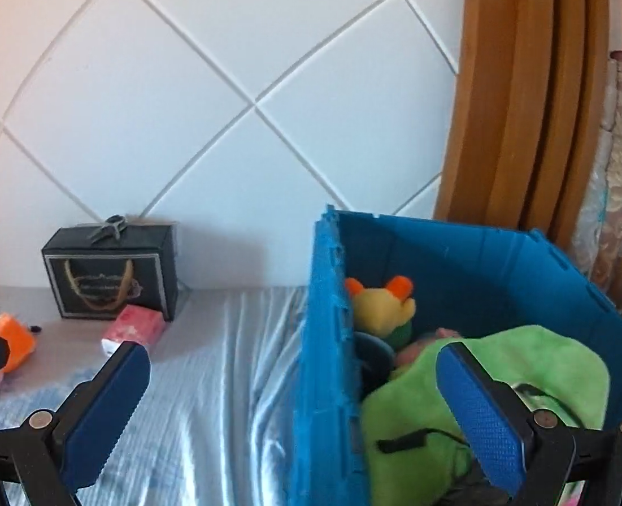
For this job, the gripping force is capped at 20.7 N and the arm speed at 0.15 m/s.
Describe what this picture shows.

A robot gripper with blue pads is open in front of a blue crate of soft colourful items, beside a black box and a small pink packet on a shiny silvery cloth against a white tiled wall.

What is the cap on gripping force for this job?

20.7 N

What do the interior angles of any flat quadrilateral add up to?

They add up to 360 degrees.

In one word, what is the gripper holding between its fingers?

Nothing

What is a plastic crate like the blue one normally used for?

It is used for storing or carrying things.

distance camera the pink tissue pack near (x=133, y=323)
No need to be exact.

0.59 metres

